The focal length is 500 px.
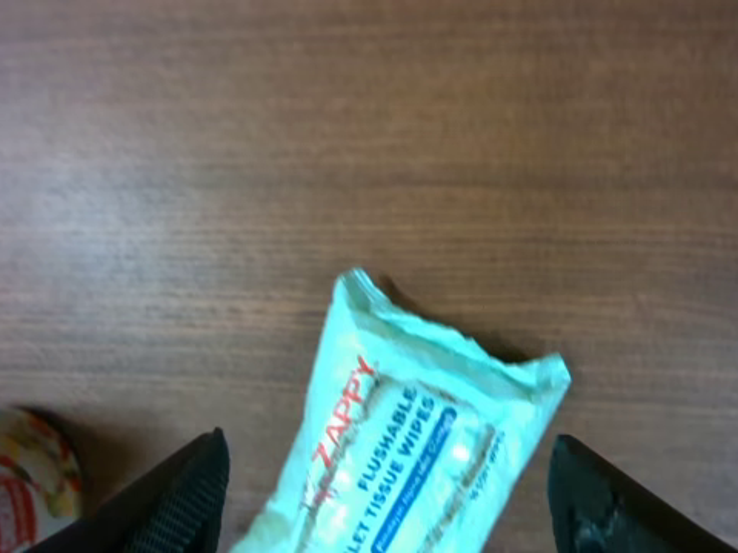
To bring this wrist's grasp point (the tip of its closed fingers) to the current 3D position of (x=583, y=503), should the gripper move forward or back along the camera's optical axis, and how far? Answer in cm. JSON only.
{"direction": "back", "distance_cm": 1.8}

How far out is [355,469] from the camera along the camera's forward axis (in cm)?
14.4

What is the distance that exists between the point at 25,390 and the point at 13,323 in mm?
26

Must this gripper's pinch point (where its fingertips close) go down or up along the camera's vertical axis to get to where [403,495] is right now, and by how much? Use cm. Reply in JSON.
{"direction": "down", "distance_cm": 2.9}

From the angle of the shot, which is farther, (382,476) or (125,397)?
(125,397)

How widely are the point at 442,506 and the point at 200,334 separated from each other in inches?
4.01

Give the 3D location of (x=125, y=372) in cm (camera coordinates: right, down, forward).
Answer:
(-8.9, 3.5, 18.5)

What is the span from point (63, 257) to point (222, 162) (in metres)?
0.07

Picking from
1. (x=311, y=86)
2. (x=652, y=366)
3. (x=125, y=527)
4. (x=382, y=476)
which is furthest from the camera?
(x=311, y=86)

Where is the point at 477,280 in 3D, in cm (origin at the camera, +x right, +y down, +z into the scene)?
(3.8, 0.1, 17.3)

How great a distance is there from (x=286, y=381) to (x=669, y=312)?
0.13 m

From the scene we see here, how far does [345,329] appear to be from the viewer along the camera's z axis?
0.15m

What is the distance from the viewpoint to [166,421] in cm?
18.2

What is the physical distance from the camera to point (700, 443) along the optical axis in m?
0.16

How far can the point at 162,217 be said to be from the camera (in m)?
0.19

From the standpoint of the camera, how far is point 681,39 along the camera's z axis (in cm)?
17.0

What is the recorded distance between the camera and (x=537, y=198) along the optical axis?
0.565 feet

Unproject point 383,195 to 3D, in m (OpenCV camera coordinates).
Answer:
(0.005, -0.029, 0.178)

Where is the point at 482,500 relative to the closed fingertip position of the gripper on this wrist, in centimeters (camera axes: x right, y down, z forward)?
(3.0, 3.1, 4.9)

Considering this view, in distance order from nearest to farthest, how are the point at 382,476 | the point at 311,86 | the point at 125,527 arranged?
1. the point at 125,527
2. the point at 382,476
3. the point at 311,86

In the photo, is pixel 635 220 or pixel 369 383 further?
pixel 635 220

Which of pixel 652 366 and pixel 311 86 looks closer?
pixel 652 366

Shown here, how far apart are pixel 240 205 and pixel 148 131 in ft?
0.15

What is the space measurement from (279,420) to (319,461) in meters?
0.04

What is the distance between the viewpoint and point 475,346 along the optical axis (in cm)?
15.2

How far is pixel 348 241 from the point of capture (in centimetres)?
17.9

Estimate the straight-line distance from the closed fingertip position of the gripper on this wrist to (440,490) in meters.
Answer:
0.06
